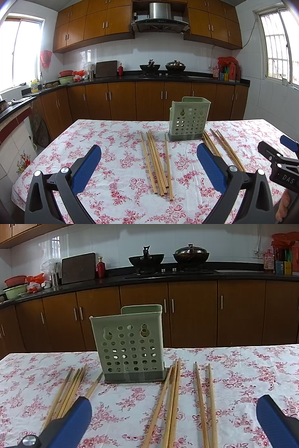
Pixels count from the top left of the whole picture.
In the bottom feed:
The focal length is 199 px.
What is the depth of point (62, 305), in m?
1.419
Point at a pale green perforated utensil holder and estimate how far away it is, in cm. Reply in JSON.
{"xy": [129, 345], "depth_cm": 34.6}
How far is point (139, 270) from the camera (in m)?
1.589
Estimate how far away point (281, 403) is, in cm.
28.7
